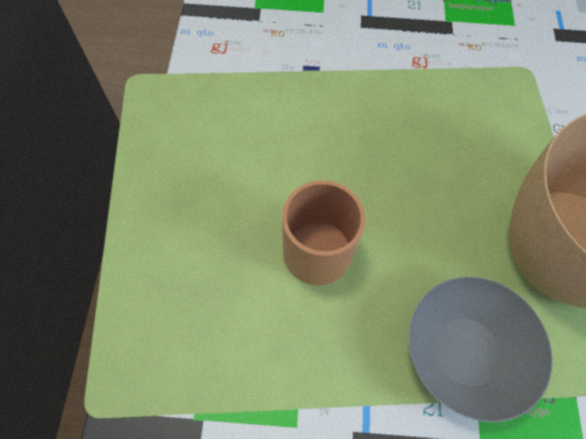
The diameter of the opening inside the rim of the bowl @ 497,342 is 12 centimetres.
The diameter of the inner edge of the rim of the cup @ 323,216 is 6 centimetres.
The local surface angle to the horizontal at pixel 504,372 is 40 deg.
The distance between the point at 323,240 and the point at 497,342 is 19 centimetres.
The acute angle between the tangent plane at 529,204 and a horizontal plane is 87 deg.
